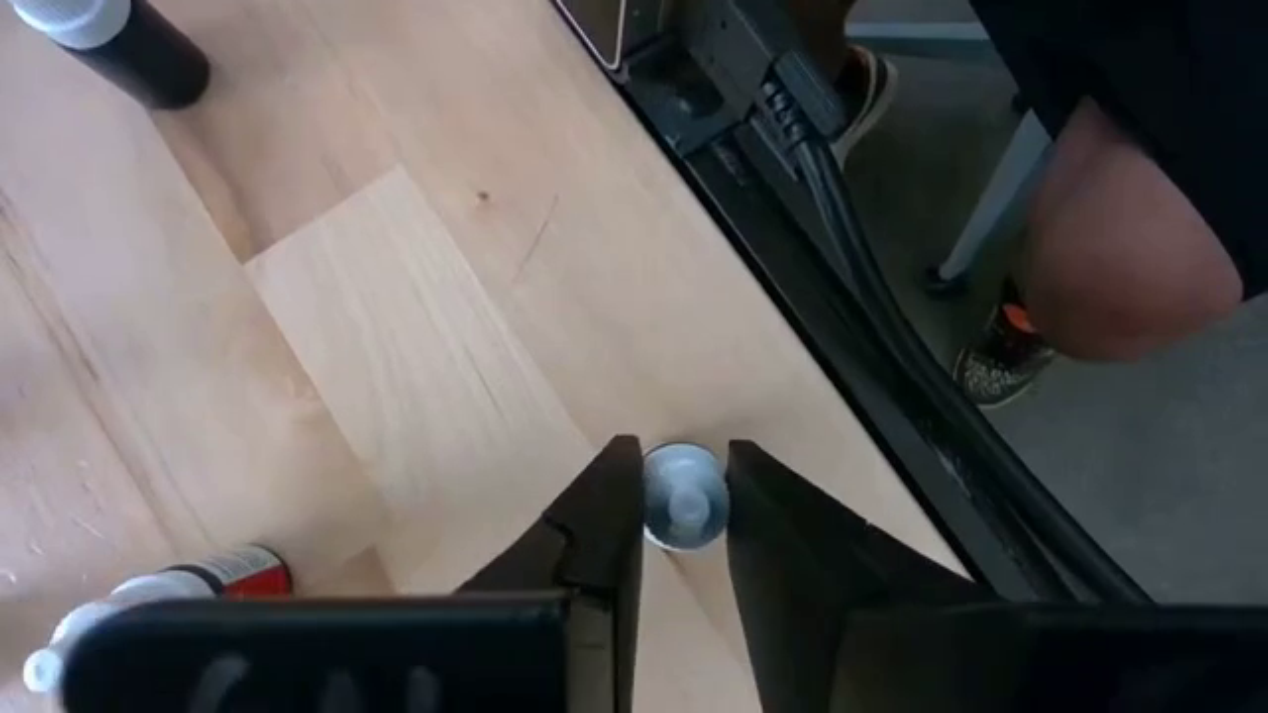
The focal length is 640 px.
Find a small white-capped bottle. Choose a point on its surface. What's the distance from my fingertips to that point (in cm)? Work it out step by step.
Where the fingertips would meet: at (698, 473), depth ~ 11.0 cm
Small white-capped bottle: at (682, 494), depth ~ 9.8 cm
Forward = object depth - fingertip depth = 9.8 - 11.0 = -1.2 cm
Right of the fingertips ~ -0.3 cm
Down from the fingertips ~ 0.1 cm
Distance = sqrt(forward**2 + right**2 + down**2) = sqrt((-1.2)**2 + (-0.3)**2 + 0.1**2) = 1.2 cm
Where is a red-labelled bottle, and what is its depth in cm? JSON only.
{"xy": [189, 583], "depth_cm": 11.0}
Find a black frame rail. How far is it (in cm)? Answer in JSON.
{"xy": [843, 353], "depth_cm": 14.0}
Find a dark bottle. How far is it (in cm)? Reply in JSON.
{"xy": [109, 46], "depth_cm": 12.6}
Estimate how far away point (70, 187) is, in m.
0.15
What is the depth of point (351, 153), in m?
0.15
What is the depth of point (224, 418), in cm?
14.5
